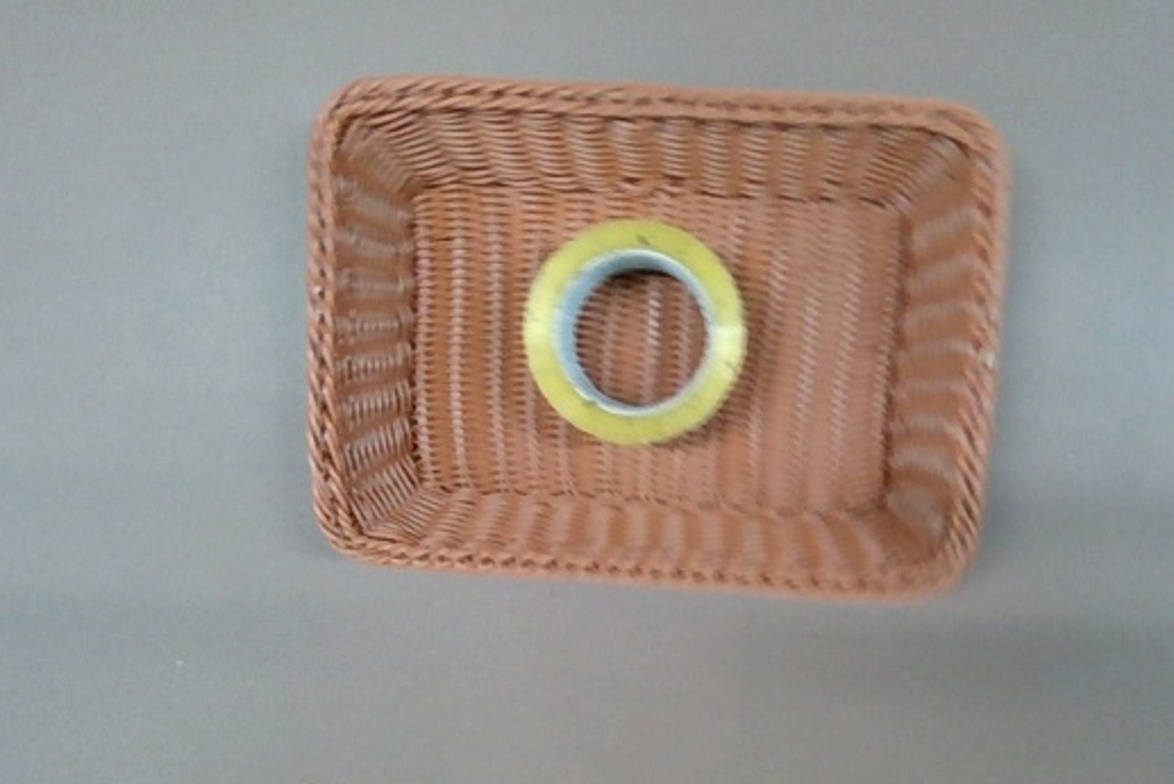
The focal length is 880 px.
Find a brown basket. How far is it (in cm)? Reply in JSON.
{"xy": [852, 210], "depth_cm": 48.3}
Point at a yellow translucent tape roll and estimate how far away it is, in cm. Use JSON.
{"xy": [609, 248], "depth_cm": 44.3}
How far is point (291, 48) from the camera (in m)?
0.49
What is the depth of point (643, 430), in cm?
45.9
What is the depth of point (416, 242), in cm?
49.6
